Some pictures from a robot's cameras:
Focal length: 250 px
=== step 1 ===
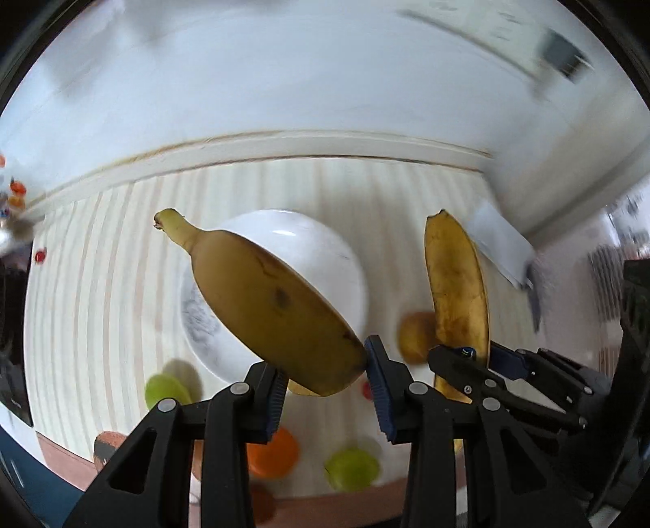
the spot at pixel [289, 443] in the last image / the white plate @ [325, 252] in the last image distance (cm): 23
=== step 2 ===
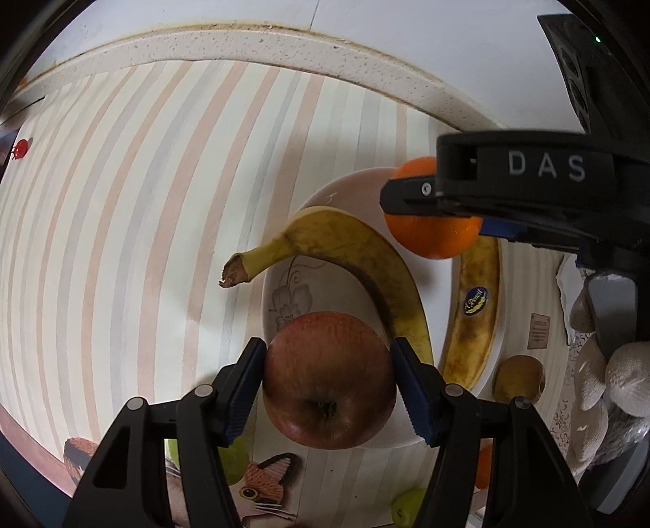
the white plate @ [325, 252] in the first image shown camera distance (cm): 31
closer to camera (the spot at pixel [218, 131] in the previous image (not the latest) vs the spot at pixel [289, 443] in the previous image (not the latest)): spot at pixel [289, 443] in the previous image (not the latest)
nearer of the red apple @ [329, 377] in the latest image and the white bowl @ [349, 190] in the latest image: red apple
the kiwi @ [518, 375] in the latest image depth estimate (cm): 18
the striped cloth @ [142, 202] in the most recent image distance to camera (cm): 14
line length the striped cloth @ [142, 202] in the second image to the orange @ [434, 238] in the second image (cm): 20
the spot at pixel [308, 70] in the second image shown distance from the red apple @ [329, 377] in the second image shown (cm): 27
